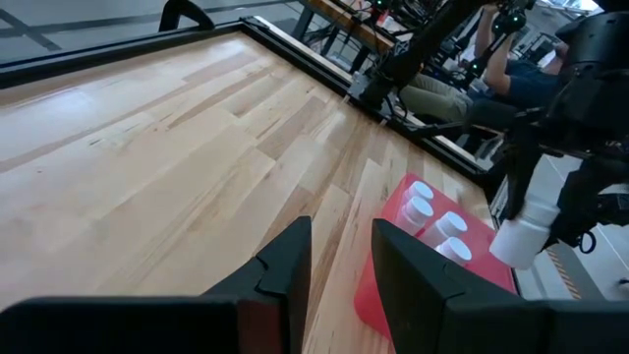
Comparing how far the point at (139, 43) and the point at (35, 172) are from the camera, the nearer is the point at (35, 172).
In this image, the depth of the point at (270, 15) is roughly 145 inches.
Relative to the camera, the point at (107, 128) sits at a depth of 14 inches.
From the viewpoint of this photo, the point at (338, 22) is 66 inches away.
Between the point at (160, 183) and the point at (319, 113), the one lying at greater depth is the point at (319, 113).
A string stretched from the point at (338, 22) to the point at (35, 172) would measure 65 inches.
